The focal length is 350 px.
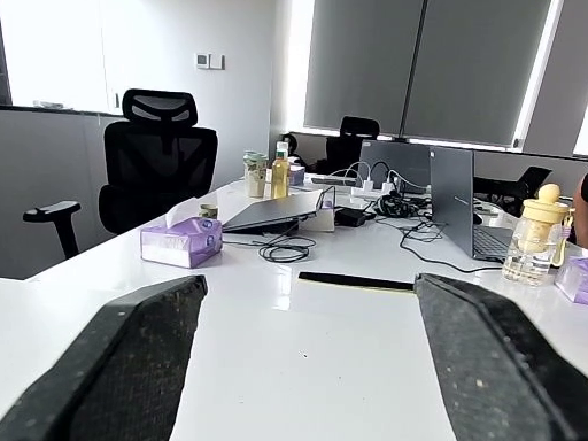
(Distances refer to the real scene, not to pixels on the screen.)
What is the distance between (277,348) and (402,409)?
0.489ft

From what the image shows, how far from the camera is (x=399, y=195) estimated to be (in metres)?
1.098

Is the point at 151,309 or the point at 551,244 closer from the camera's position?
the point at 151,309

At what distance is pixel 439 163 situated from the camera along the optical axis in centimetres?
95.6

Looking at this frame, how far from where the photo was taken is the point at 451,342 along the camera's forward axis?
0.074 m

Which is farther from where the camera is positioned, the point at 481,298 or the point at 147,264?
the point at 147,264

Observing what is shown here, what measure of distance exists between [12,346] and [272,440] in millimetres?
296

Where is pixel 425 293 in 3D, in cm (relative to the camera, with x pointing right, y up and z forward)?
(3.5, -2.0, 9.1)

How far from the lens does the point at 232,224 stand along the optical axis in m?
0.822

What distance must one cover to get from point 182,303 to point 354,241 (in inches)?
30.20

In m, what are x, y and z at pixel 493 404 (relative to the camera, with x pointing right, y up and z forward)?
(0.035, -0.032, 0.057)

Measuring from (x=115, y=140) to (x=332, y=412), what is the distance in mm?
1598

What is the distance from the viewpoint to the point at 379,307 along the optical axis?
515 mm

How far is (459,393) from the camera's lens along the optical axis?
2.70 inches

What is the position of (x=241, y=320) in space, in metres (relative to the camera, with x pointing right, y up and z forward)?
(-0.068, -0.131, 0.443)

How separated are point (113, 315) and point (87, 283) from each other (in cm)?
52.9

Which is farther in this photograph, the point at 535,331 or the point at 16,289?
the point at 16,289

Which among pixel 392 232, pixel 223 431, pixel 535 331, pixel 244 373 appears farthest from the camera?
pixel 392 232

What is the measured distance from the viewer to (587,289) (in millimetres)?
578

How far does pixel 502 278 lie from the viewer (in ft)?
2.204

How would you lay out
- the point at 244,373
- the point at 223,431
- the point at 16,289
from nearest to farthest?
the point at 223,431
the point at 244,373
the point at 16,289

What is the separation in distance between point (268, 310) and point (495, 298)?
43.0cm

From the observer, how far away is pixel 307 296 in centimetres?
52.7
